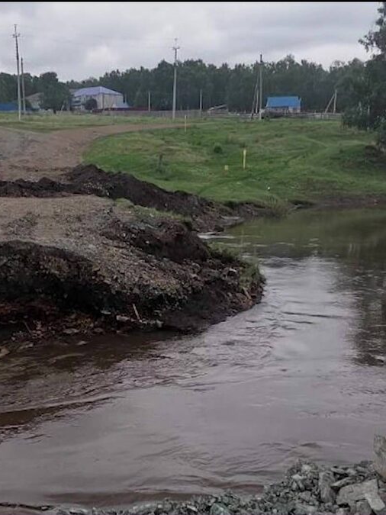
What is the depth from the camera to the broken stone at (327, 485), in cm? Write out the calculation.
Opposite edges: (324, 471), (328, 503)
Real size across the view ≈ 38.4 cm
Apparent size = sqrt((328 - 324)^2 + (503 - 471)^2) = 32 px
Focal length ≈ 670 px
Distance = focal length * real size / apparent size = 670 * 38.4 / 32 = 804.0 cm
